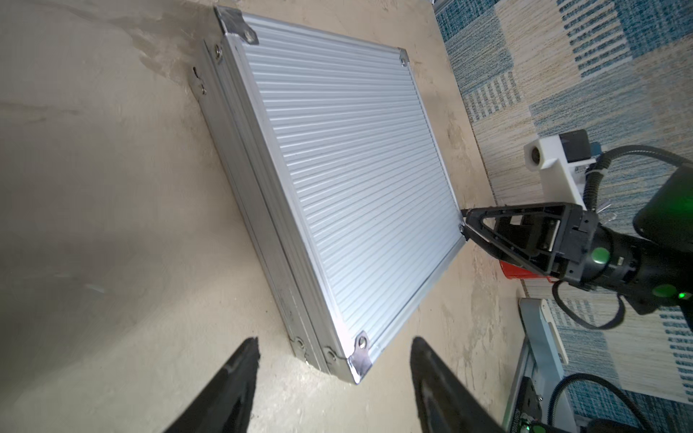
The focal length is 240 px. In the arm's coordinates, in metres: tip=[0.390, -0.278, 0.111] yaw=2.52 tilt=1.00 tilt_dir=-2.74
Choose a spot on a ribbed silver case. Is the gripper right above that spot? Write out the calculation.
Ribbed silver case: at (309, 98)
Spot straight below the gripper: (250, 327)
Error right in the image ≈ -0.001 m
Error up in the image ≈ 0.132 m
Image right, in the arm's axes = (cos(yaw), sin(yaw)) = (cos(2.52), sin(2.52)) = (-0.813, 0.582)
Image up, in the arm's axes = (-sin(yaw), cos(yaw)) = (-0.582, -0.813)
Move = error right × image right + error up × image up = -0.001 × (-0.813, 0.582) + 0.132 × (-0.582, -0.813) = (-0.076, -0.108) m
New position = tip + move = (0.390, -0.278) + (-0.076, -0.108) = (0.314, -0.386) m
Length of the move = √((-0.076)² + (-0.108)²) = 0.132 m
Lined up (within 0.02 m)? 0.132 ≥ 0.02, so no
